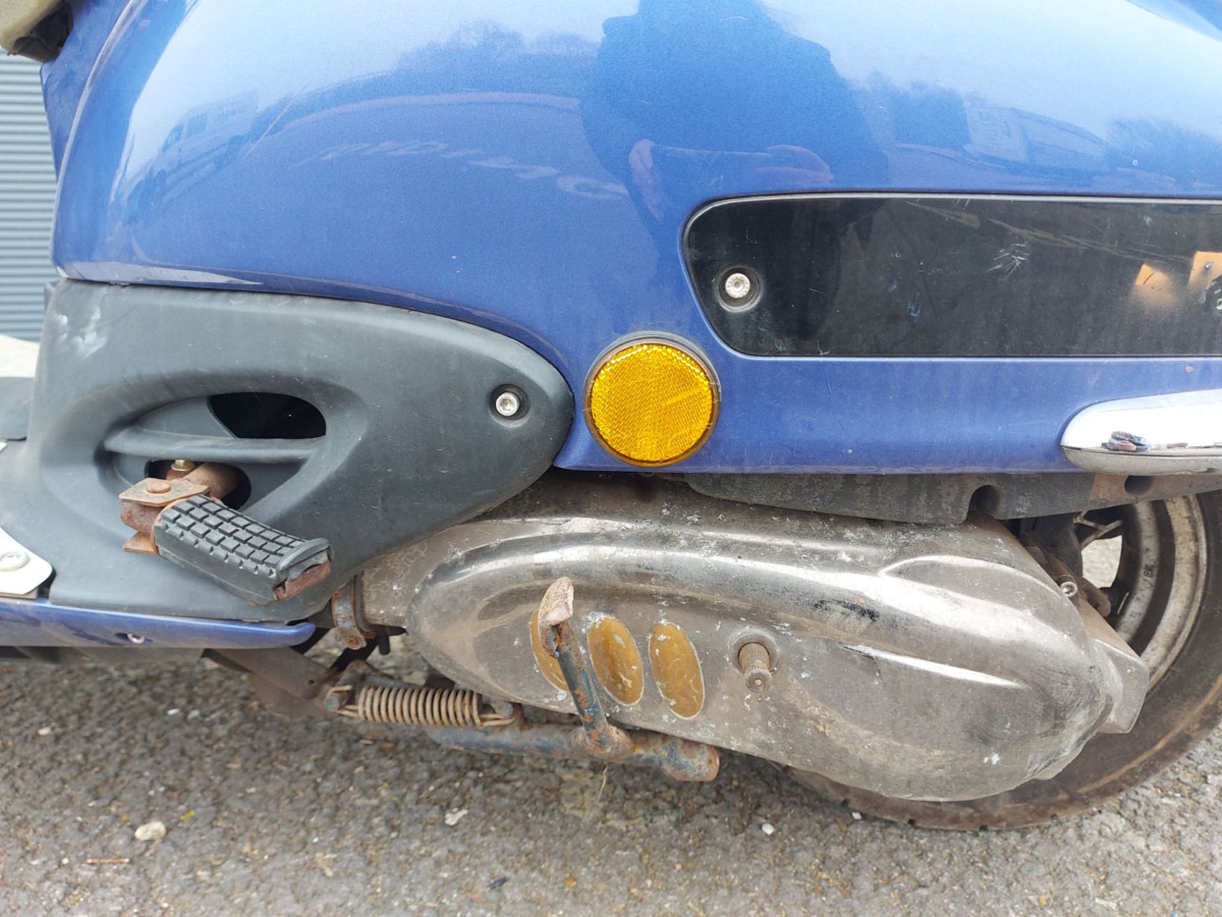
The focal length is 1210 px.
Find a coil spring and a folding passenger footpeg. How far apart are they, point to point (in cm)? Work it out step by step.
Coil spring: at (422, 707), depth ~ 66.5 cm
Folding passenger footpeg: at (219, 537), depth ~ 53.8 cm
Difference in the image plane ~ 12.4 cm
Depth difference = 66.5 - 53.8 = 12.7 cm
Total distance = sqrt(difference in the image plane**2 + depth difference**2) = sqrt(12.4**2 + 12.7**2) = 17.7 cm
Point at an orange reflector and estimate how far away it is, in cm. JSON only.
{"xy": [652, 402], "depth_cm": 53.1}
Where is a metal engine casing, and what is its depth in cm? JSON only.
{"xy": [824, 618], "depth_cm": 56.4}
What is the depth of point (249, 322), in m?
0.545
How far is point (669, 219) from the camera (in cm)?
51.3
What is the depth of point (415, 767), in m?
0.803
